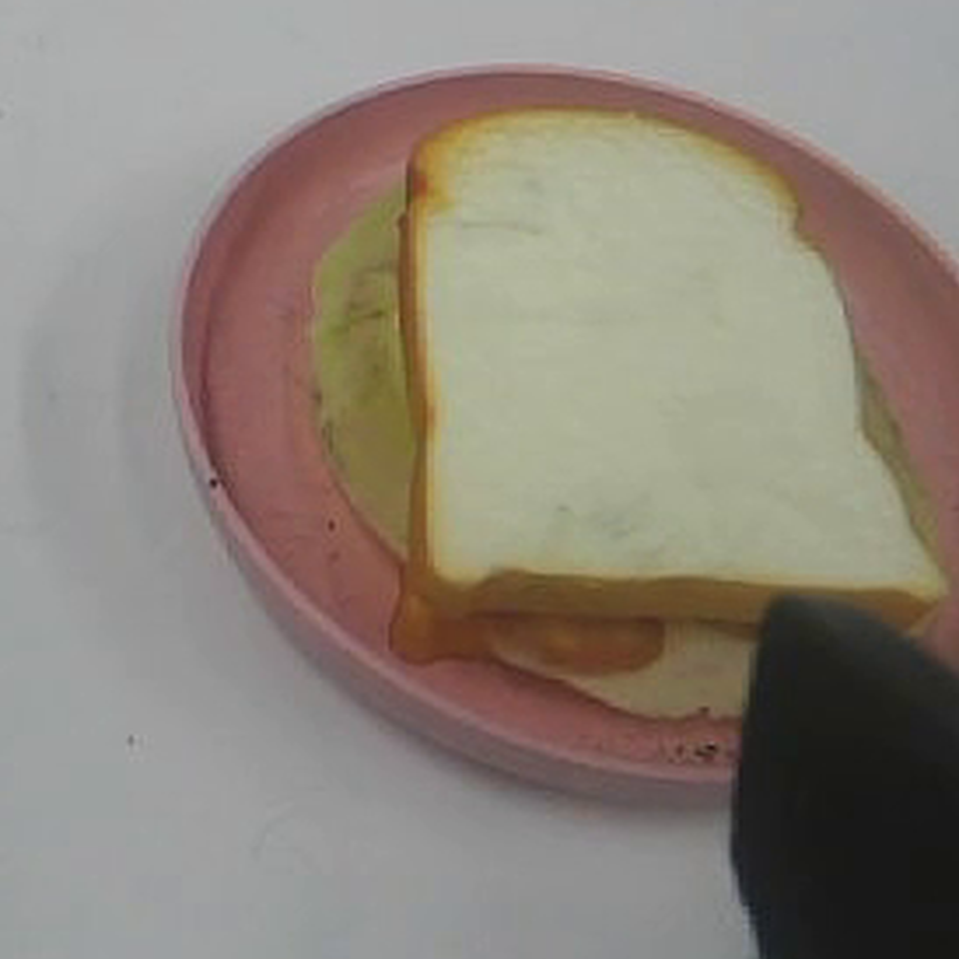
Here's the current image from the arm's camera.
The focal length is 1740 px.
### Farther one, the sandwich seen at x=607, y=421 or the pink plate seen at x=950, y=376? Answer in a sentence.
Out of the sandwich seen at x=607, y=421 and the pink plate seen at x=950, y=376, the one further from the camera is the pink plate.

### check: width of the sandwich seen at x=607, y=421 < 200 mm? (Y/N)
Y

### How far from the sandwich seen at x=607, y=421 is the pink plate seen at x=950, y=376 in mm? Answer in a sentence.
The real-world distance between the pink plate seen at x=950, y=376 and the sandwich seen at x=607, y=421 is approximately 115 mm.

